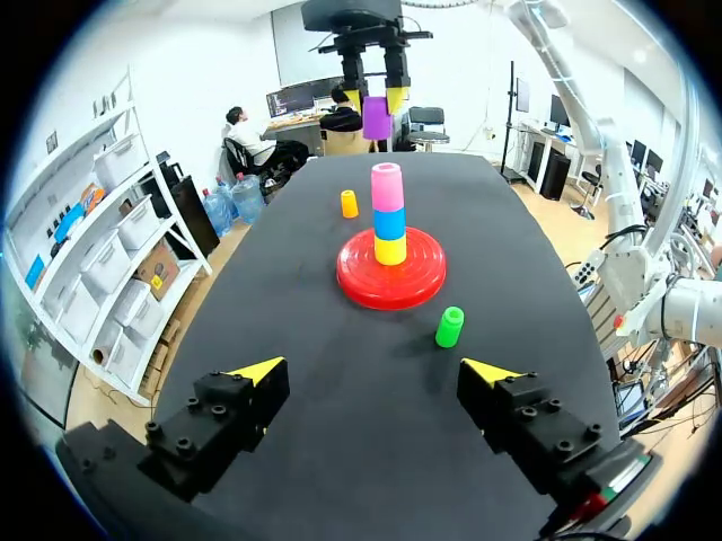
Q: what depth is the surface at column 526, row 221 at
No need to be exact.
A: I'd estimate 45 centimetres.
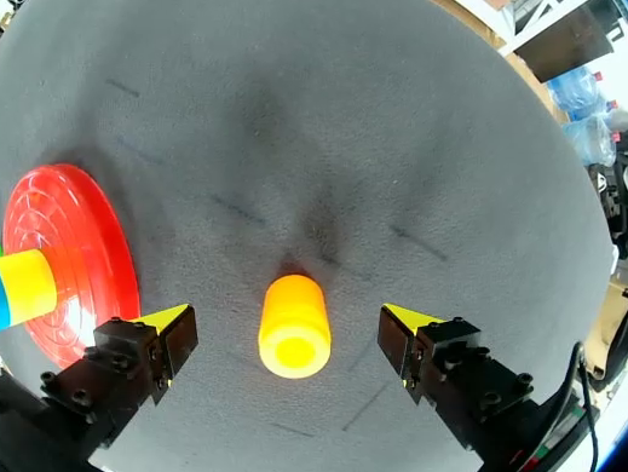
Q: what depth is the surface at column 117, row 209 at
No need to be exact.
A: I'd estimate 13 centimetres.
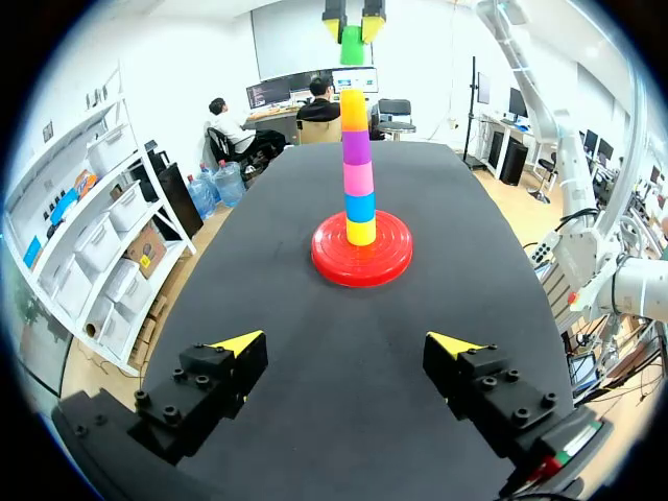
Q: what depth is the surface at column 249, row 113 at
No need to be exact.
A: I'd estimate 235 centimetres.
